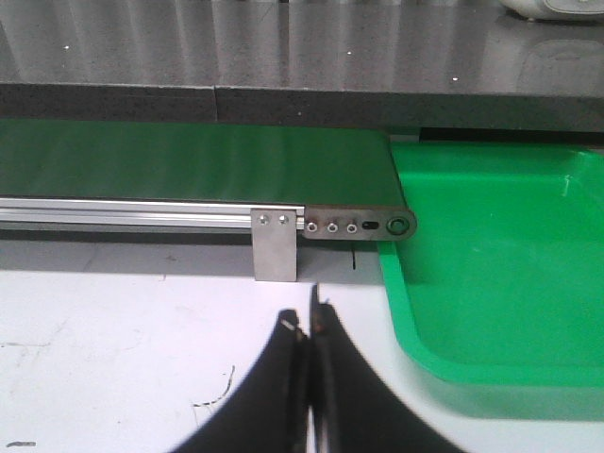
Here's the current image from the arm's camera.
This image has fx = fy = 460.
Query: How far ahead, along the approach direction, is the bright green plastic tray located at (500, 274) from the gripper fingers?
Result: About 24.3 cm.
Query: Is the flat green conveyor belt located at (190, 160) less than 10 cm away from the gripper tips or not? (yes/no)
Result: No.
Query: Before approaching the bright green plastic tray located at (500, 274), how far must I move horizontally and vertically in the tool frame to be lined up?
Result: Right: 15.9 cm / down: 10.7 cm.
